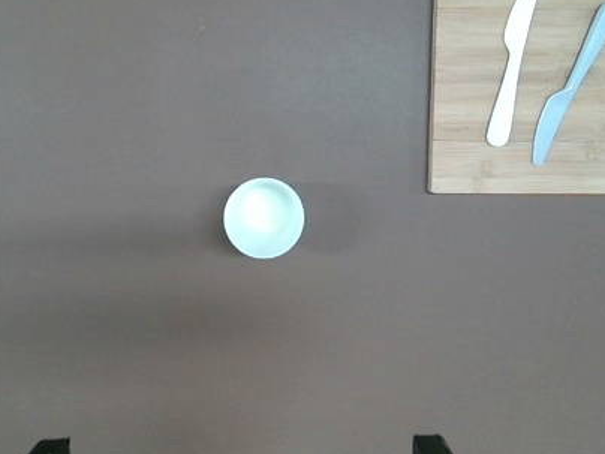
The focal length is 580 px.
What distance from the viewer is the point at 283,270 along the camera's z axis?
0.64 meters

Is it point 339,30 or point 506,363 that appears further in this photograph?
point 506,363

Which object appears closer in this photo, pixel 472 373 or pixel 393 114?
pixel 393 114

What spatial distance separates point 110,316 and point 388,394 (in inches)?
12.92

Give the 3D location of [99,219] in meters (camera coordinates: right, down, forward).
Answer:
(-0.223, -0.008, 0.627)

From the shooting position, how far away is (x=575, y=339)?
657mm

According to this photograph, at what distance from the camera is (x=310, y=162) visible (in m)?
0.62

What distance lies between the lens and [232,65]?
60.7 centimetres

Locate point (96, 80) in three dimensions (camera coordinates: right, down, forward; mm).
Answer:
(-218, -155, 606)

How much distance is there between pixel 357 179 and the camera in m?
0.63

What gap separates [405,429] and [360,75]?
400mm

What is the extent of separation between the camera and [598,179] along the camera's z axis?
2.039ft

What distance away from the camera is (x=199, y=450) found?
2.192 ft

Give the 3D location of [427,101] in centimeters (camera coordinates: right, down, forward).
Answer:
(13.1, -13.2, 61.6)

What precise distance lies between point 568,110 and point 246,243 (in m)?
0.36

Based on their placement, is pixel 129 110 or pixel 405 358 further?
pixel 405 358

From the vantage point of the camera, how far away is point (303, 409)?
663mm

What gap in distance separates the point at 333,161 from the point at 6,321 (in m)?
0.41

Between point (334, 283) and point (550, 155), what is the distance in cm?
26.5

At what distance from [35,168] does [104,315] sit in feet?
0.58

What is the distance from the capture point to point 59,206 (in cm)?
62.4
